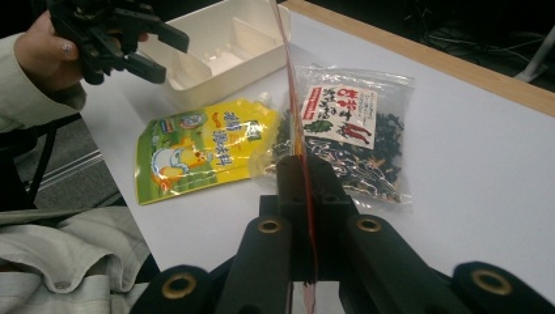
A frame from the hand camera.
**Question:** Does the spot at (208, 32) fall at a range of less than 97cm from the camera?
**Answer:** Yes.

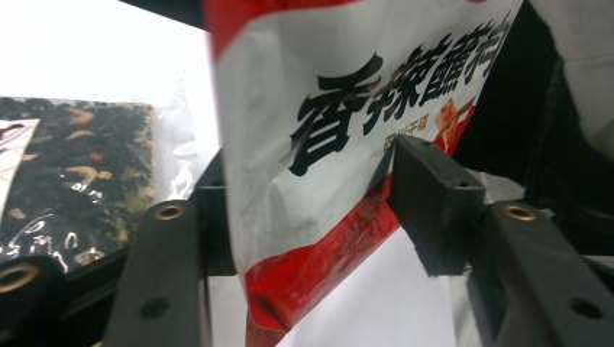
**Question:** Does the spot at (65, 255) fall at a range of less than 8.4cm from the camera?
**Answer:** No.

